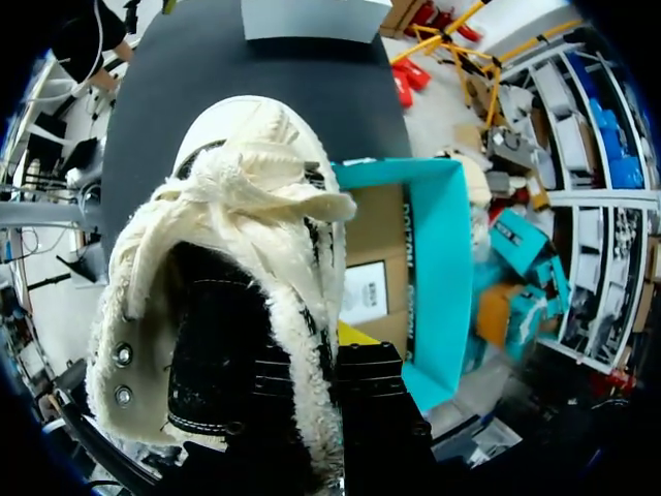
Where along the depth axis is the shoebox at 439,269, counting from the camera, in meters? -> 0.316
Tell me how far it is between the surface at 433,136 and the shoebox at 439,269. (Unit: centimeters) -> 129.3
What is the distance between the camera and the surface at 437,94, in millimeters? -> 1209
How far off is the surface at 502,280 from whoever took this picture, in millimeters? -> 1142
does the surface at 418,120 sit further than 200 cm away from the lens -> no
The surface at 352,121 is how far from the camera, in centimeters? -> 36.3
